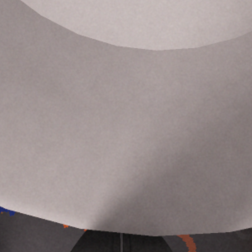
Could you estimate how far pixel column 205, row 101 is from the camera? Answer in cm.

It's 8.0cm away.

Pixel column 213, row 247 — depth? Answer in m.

It's roughly 0.099m from the lens.

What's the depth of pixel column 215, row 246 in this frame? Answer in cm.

Its depth is about 9.9cm.

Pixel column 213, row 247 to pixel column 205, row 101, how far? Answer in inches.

Roughly 2.0in in a straight line.

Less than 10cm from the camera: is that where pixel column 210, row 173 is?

yep

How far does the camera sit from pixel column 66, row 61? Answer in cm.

8.0cm from the camera.

